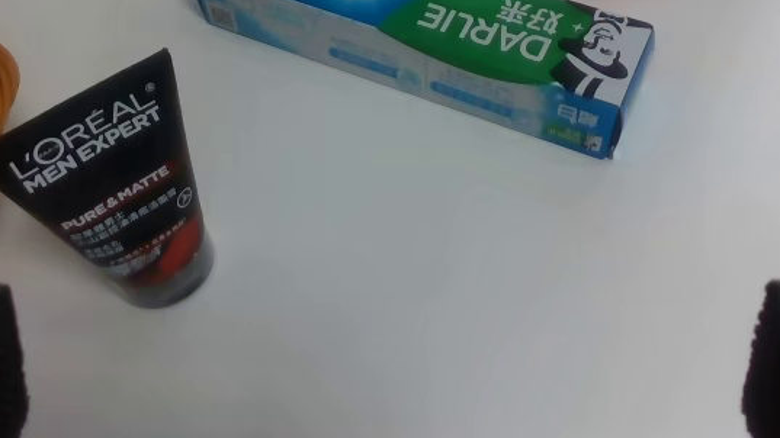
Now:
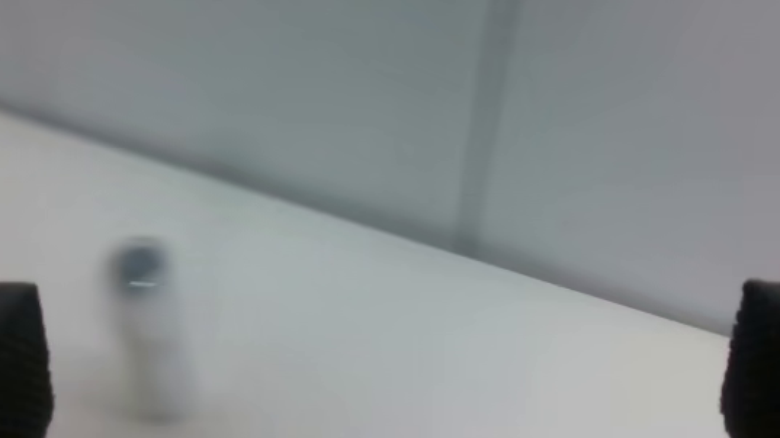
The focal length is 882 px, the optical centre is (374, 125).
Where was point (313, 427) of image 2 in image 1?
out of view
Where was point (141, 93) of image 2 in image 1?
out of view
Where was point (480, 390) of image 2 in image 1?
out of view
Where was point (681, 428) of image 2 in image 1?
out of view
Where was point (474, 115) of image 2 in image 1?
out of view
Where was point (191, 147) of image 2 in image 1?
out of view
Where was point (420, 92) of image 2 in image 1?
out of view
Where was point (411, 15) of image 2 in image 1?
out of view
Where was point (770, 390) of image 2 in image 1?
on the gripper
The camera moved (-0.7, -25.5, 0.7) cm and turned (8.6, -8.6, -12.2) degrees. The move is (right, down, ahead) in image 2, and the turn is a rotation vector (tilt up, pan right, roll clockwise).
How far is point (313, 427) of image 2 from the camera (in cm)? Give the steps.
Match in image 1: out of view, so can't triangulate
Depth ~ 57.2 cm
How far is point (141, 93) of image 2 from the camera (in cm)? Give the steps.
Match in image 1: out of view, so can't triangulate
Depth ~ 73.7 cm
